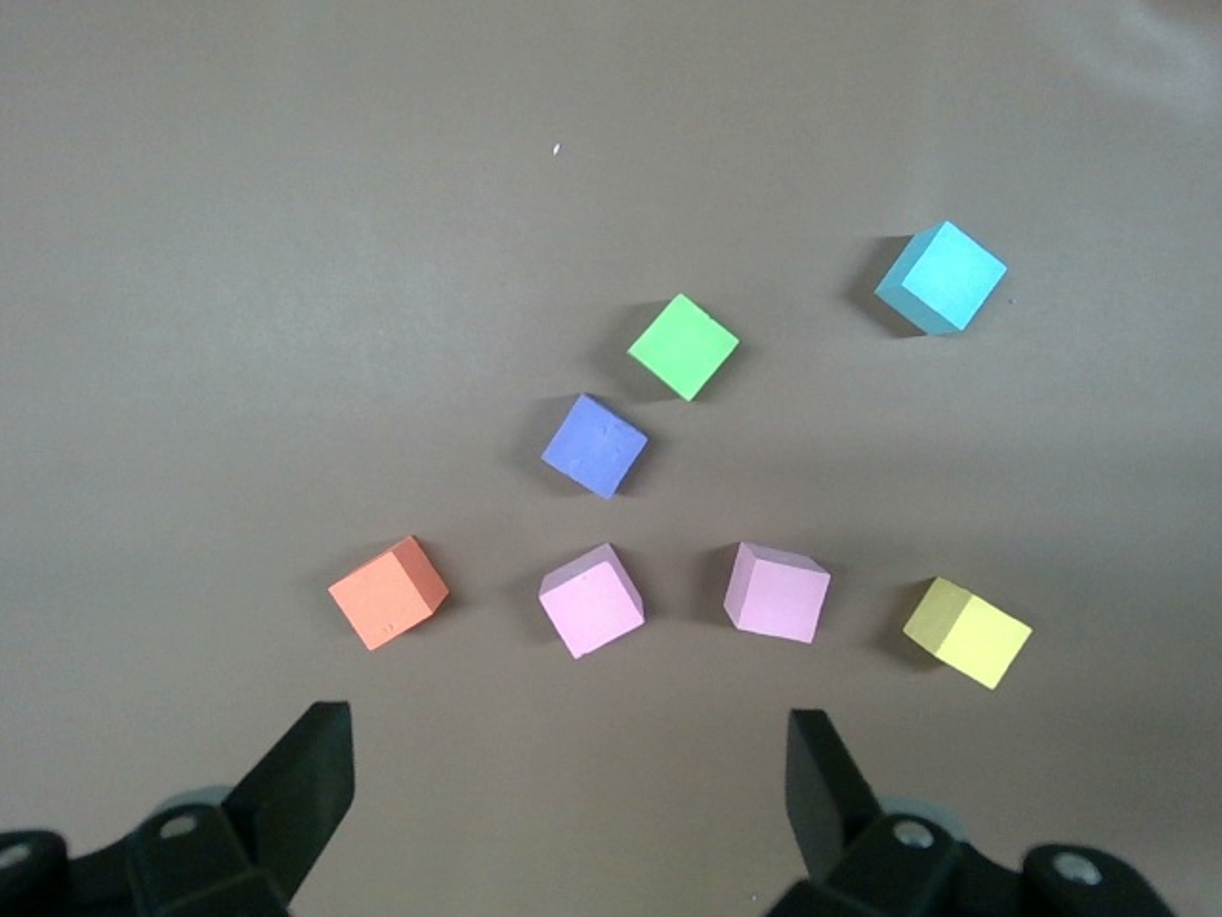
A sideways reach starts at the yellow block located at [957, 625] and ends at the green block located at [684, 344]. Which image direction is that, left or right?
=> left
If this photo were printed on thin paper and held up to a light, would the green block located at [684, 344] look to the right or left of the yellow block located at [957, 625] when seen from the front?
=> left
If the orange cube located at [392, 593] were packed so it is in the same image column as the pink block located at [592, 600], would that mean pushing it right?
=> yes
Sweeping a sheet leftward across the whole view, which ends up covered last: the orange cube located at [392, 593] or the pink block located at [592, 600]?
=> the orange cube
